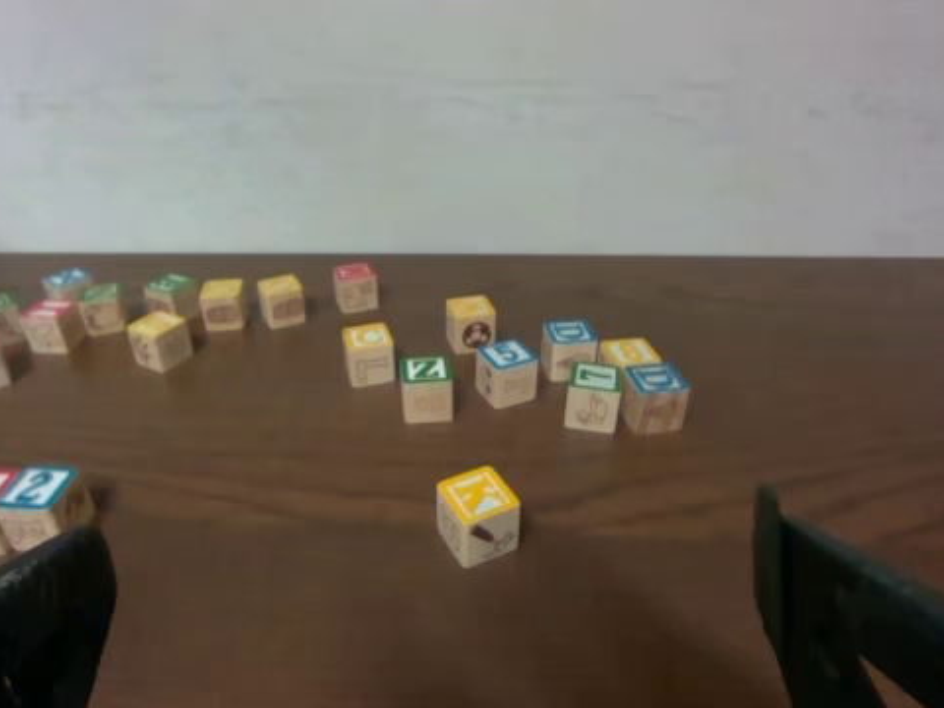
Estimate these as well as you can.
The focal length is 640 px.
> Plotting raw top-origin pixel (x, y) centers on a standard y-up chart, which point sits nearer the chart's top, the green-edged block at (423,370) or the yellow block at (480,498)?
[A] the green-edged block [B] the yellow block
B
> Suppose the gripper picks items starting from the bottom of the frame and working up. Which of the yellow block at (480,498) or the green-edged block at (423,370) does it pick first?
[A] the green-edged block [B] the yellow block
B
